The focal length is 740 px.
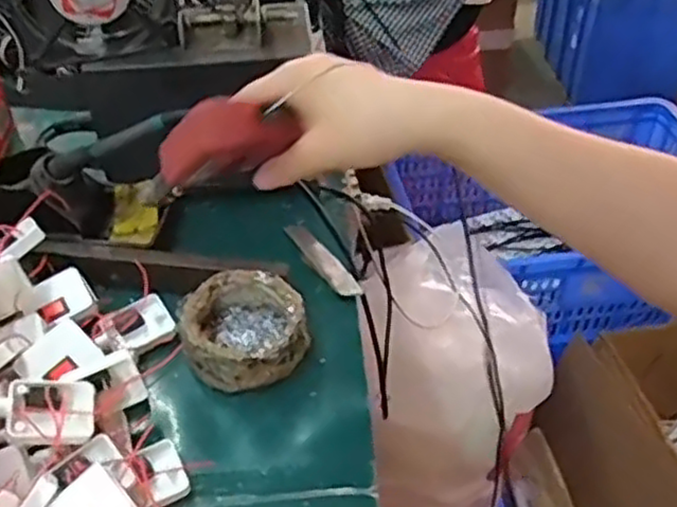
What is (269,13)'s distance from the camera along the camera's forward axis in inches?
23.97

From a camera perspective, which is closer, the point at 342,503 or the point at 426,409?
the point at 342,503

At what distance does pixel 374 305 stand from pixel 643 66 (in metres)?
1.366

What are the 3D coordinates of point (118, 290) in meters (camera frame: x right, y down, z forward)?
(-0.173, 0.029, 0.586)

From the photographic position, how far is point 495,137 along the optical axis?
1.263ft

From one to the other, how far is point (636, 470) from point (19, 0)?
0.923 m

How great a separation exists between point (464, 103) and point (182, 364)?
0.924 ft

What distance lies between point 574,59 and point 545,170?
5.394ft

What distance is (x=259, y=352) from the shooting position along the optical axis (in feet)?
1.656

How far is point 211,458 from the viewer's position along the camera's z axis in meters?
0.488

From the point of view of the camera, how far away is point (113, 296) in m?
0.585

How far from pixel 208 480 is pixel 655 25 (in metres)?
1.707

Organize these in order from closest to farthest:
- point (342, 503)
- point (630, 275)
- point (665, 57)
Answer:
1. point (630, 275)
2. point (342, 503)
3. point (665, 57)

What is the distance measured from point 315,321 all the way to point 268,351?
70mm

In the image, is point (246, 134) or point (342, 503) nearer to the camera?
point (246, 134)

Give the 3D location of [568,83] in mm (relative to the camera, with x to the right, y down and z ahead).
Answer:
(602, -446, 1943)

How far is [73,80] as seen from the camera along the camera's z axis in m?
0.586

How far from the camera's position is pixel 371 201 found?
790 mm

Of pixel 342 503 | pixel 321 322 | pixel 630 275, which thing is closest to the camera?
pixel 630 275

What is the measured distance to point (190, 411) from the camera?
0.511m

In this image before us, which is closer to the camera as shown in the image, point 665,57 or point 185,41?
point 185,41

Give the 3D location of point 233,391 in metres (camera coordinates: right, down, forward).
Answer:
(-0.074, 0.097, 0.522)

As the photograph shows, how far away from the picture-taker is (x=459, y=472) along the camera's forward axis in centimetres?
86.8
